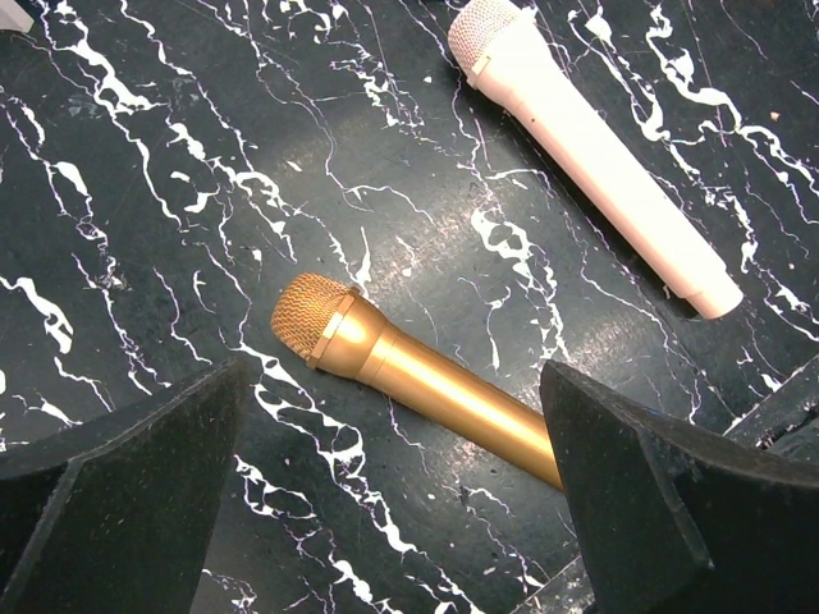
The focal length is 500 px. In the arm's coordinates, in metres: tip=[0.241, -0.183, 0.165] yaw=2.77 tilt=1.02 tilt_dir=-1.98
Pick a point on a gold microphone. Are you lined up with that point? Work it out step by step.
Gold microphone: pixel (323, 319)
Where the gripper would land if lowered vertically: (381, 378)
Gap right in the picture ≈ -0.031 m
Gap up in the picture ≈ 0.029 m
Picture right, in the arm's axes = (cos(yaw), sin(yaw)) = (cos(2.77), sin(2.77)) = (-0.932, 0.363)
Picture up, in the arm's axes = (-sin(yaw), cos(yaw)) = (-0.363, -0.932)
Move = gap right × picture right + gap up × picture up = -0.031 × (-0.932, 0.363) + 0.029 × (-0.363, -0.932) = (0.018, -0.038) m
Goal = tip + move = (0.241, -0.183) + (0.018, -0.038) = (0.259, -0.221) m
Distance to move = √(0.018² + (-0.038)²) = 0.042 m
Lined up (within 0.02 m)? 0.042 ≥ 0.02, so no
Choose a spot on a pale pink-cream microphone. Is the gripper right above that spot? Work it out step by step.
Pale pink-cream microphone: pixel (502, 51)
Where the gripper would land if lowered vertically: (381, 378)
Gap right in the picture ≈ 0.064 m
Gap up in the picture ≈ 0.182 m
Picture right, in the arm's axes = (cos(yaw), sin(yaw)) = (cos(2.77), sin(2.77)) = (-0.932, 0.363)
Picture up, in the arm's axes = (-sin(yaw), cos(yaw)) = (-0.363, -0.932)
Move = gap right × picture right + gap up × picture up = 0.064 × (-0.932, 0.363) + 0.182 × (-0.363, -0.932) = (-0.126, -0.146) m
Goal = tip + move = (0.241, -0.183) + (-0.126, -0.146) = (0.115, -0.329) m
Distance to move = √((-0.126)² + (-0.146)²) = 0.193 m
Lined up (within 0.02 m)? 0.193 ≥ 0.02, so no
